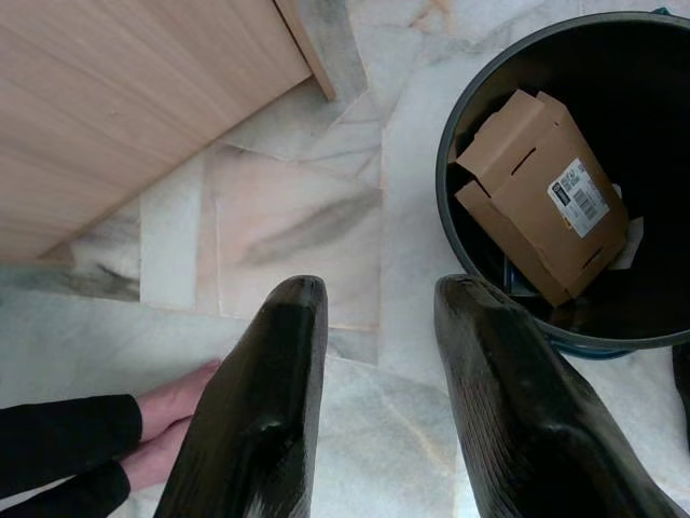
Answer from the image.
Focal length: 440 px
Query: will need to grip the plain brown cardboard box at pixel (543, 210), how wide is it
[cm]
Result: around 15.4 cm
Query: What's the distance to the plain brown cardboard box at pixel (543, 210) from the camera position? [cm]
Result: around 50.6 cm
